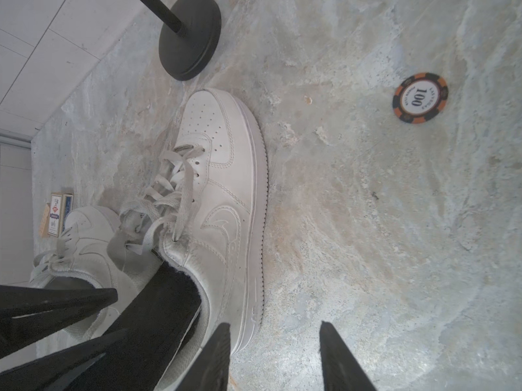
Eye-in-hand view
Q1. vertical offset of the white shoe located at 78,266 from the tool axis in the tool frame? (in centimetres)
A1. down: 10.4

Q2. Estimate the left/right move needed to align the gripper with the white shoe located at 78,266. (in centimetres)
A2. left: 25.6

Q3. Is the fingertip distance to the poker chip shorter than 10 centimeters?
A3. no

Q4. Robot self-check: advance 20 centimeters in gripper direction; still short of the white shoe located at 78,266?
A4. no

